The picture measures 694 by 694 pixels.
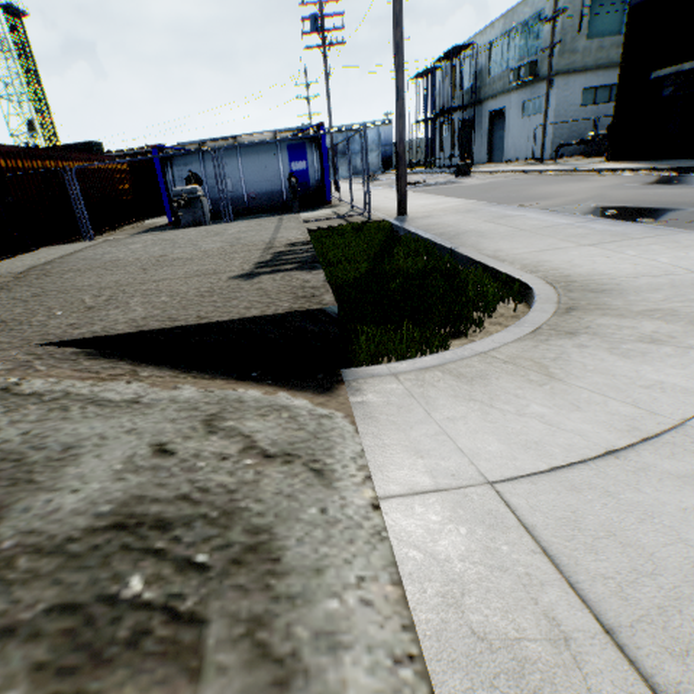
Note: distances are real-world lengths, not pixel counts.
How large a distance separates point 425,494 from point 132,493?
1278 mm

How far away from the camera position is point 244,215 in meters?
20.0

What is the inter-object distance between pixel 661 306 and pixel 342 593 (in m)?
3.92

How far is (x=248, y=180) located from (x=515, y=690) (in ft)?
66.1

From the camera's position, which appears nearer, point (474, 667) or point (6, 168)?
point (474, 667)

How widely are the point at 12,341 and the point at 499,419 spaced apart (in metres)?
3.41

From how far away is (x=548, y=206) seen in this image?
12950 mm

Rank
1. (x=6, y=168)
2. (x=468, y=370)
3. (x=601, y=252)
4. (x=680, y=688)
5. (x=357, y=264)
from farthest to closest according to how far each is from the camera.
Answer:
(x=6, y=168), (x=357, y=264), (x=601, y=252), (x=468, y=370), (x=680, y=688)

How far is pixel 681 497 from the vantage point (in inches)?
77.8

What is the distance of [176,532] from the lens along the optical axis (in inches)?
65.4

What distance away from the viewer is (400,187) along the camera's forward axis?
41.6ft

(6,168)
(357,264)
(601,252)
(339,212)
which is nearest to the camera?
(601,252)

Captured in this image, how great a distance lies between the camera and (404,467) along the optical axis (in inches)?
89.9

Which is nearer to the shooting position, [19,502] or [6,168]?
[19,502]

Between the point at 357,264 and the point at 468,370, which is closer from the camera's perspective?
the point at 468,370

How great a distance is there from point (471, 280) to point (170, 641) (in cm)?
508

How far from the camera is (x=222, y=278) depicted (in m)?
4.65

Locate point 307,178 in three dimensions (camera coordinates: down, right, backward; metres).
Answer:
(-6.78, -1.72, -19.67)

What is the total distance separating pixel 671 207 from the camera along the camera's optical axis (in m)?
10.5

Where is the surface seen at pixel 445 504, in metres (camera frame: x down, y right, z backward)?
(0.69, 0.42, -2.01)

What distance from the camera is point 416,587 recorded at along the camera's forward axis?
5.25 ft

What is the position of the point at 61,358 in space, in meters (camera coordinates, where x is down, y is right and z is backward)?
(0.08, -1.94, -2.96)

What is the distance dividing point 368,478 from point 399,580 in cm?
62
